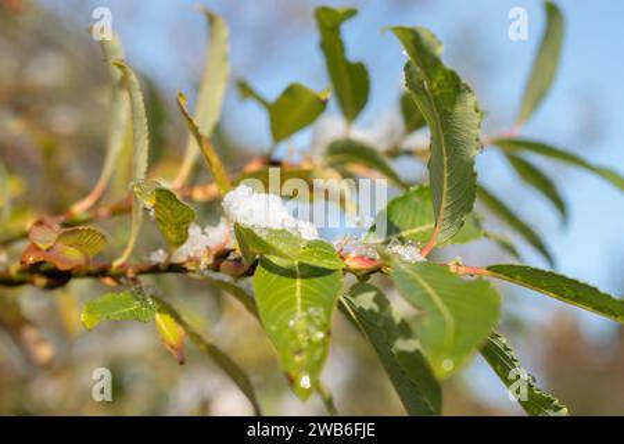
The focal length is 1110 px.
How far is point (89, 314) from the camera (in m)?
0.25
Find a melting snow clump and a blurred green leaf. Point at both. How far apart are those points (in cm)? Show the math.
Melting snow clump: at (264, 212), depth: about 26.8 cm
Blurred green leaf: at (445, 128), depth: about 24.6 cm
Gap in the image plane: about 4.5 cm
Depth gap = 26.8 - 24.6 = 2.2 cm
Total distance = sqrt(gap in the image plane^2 + depth gap^2) = sqrt(4.5^2 + 2.2^2) = 5.0 cm
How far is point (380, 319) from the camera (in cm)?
25.2
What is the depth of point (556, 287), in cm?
24.1
